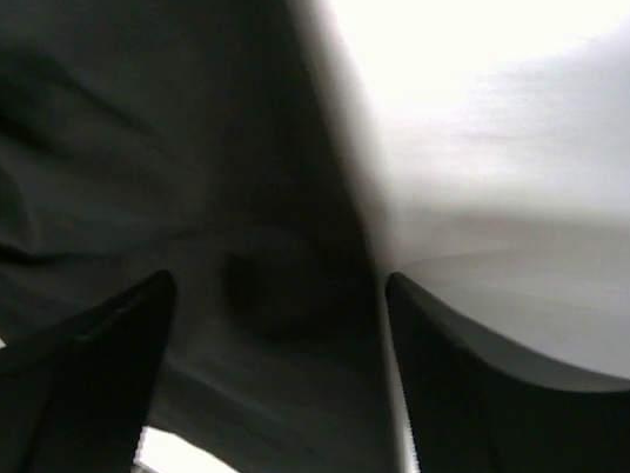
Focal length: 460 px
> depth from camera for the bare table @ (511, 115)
The depth of the bare table @ (511, 115) is 106mm.
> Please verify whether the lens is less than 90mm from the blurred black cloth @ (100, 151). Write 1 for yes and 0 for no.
0
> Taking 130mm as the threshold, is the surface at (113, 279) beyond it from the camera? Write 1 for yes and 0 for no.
1
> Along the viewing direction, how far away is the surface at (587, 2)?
From the viewpoint of this photo, the surface at (587, 2) is 90mm away.
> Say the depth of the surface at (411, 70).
From the lens, the surface at (411, 70) is about 114mm away.
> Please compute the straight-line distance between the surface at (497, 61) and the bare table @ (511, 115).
The straight-line distance between the surface at (497, 61) and the bare table @ (511, 115) is 13mm.
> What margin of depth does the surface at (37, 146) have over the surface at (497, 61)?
The additional distance from the camera to the surface at (37, 146), beyond the surface at (497, 61), is 99mm.
